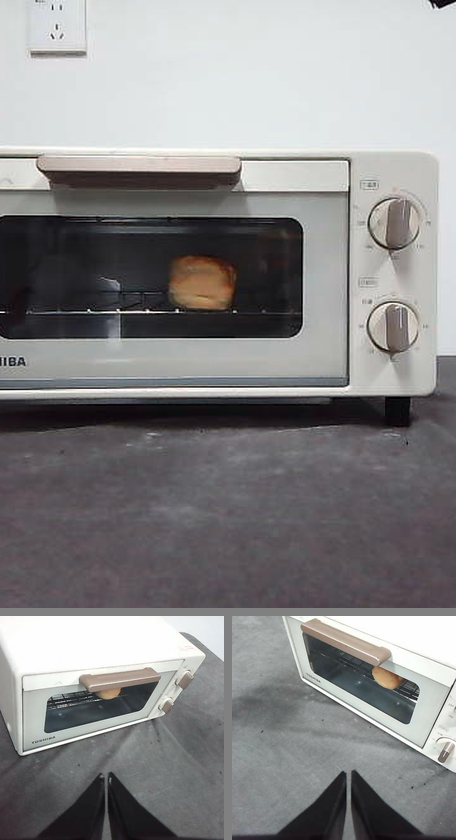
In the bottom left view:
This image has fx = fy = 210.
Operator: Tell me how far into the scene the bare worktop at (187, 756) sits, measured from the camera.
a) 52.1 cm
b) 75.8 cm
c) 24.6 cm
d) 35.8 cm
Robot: a)
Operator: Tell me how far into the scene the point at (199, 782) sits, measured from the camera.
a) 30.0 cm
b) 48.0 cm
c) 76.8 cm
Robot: b)
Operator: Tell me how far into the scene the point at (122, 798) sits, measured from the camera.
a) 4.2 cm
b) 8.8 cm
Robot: b)
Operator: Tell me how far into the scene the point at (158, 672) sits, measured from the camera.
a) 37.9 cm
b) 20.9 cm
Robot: a)
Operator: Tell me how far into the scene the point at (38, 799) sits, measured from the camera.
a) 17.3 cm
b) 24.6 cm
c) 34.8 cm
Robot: c)
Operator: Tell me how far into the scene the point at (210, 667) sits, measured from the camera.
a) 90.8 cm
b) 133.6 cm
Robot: a)
